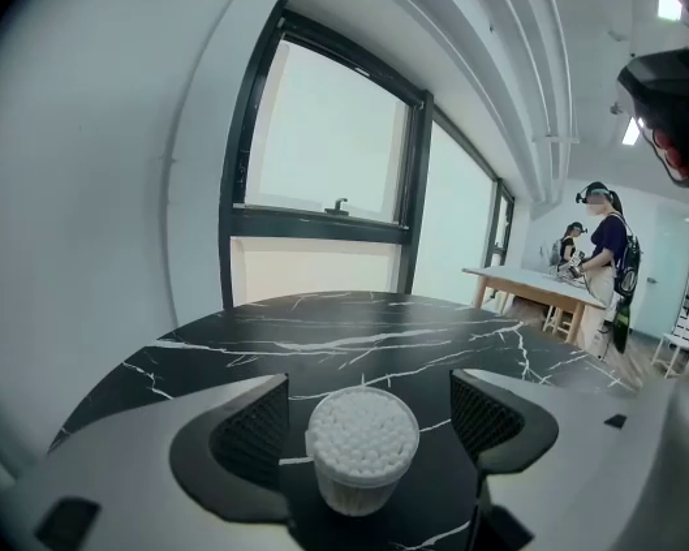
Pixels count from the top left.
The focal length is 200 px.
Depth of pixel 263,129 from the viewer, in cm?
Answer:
Roughly 58.9cm
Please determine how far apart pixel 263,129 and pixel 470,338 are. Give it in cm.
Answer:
Roughly 86.0cm
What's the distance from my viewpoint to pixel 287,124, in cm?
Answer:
Roughly 62.5cm
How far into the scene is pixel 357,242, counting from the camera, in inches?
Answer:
Roughly 36.3in
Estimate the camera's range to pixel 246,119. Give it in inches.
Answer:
Roughly 19.2in
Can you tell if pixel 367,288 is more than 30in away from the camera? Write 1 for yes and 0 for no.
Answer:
1
